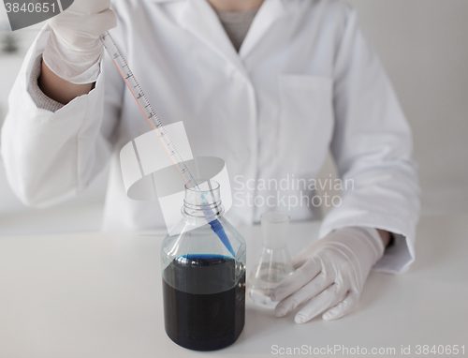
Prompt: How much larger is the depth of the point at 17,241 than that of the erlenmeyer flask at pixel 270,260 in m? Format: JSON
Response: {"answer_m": 0.139}

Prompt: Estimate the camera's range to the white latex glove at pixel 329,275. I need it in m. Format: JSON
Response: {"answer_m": 0.750}

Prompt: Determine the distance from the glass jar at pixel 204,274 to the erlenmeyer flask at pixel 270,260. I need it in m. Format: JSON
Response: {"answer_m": 0.145}

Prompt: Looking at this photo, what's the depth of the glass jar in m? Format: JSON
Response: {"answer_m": 0.612}

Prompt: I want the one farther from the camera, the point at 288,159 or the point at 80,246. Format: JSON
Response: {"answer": "point at 288,159"}

